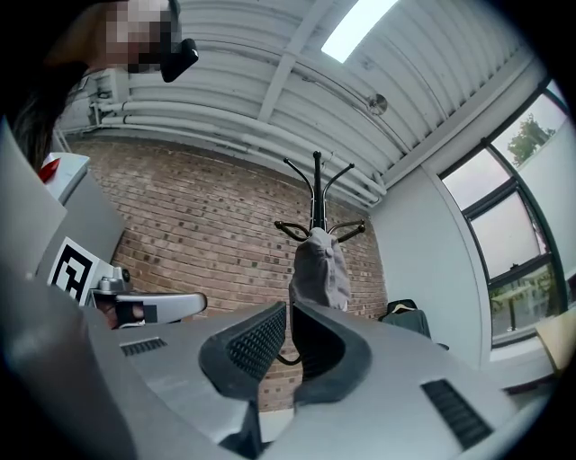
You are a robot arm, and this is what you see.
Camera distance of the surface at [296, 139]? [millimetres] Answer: approximately 1168 millimetres
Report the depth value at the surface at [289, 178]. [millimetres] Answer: approximately 1518 millimetres
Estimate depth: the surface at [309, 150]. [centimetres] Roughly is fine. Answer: approximately 126 centimetres
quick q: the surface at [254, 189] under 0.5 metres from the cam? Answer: no
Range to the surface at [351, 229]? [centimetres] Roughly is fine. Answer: approximately 162 centimetres
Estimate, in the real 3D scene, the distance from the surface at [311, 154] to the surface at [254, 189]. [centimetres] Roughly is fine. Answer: approximately 74 centimetres
